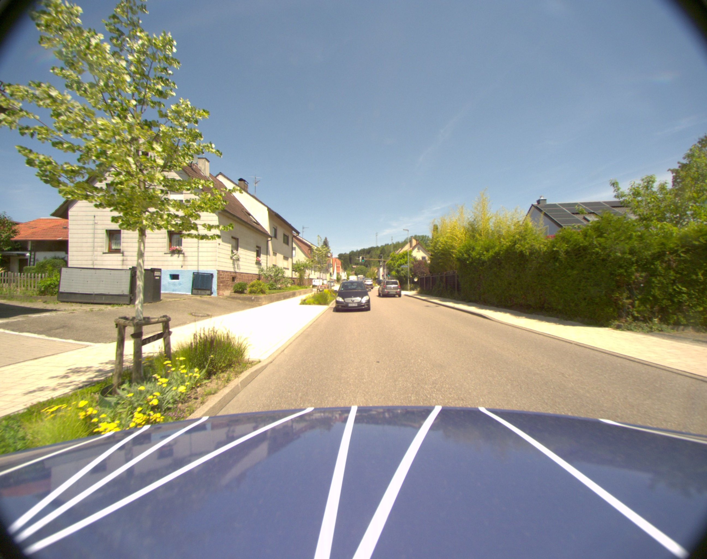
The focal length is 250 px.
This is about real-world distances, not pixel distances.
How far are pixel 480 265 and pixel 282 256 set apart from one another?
66.1ft

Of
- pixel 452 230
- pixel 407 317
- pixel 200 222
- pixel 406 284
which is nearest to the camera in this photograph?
pixel 200 222

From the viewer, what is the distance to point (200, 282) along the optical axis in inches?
572

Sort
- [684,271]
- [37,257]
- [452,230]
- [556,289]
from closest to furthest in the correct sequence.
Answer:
1. [684,271]
2. [556,289]
3. [452,230]
4. [37,257]

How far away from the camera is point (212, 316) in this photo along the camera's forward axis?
10393 millimetres

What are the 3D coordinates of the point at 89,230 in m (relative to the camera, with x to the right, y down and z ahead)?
(-15.81, -3.09, 14.80)

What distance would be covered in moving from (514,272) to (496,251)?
4.95ft

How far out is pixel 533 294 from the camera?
9.34 meters

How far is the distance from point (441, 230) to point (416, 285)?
11.9 meters

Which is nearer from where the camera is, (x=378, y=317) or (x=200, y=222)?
(x=200, y=222)

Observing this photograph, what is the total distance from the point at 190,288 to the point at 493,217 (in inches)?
747

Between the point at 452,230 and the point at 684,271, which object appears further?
the point at 452,230

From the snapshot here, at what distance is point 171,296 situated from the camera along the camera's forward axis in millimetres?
14091

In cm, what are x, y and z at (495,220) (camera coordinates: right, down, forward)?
(881, -388, 1555)

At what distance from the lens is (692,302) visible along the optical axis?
5.80 metres

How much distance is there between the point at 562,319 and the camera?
26.6 feet

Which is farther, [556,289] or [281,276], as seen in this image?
[281,276]

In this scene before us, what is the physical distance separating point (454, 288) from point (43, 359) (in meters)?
19.6

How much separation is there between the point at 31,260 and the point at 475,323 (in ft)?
118

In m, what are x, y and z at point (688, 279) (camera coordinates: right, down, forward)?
(7.80, -0.05, 5.80)

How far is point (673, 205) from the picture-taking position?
26.6 ft

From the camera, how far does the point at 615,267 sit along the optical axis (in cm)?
644

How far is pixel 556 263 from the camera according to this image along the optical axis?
8385mm
